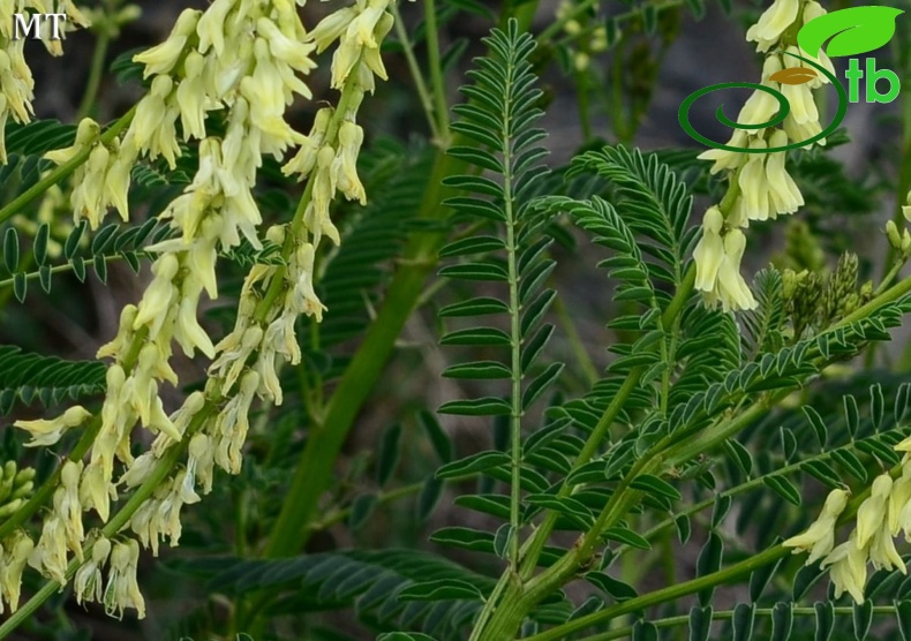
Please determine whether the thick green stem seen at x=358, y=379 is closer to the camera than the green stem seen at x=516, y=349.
No
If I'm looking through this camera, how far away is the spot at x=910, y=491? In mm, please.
Approximately 343 millimetres.
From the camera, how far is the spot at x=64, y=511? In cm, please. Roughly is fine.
It's 34 centimetres away.
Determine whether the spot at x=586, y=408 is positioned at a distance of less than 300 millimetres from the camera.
No
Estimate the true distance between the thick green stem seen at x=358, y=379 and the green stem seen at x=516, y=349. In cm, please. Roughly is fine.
Roughly 13 centimetres.
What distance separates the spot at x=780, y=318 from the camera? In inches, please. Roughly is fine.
I'd estimate 15 inches.
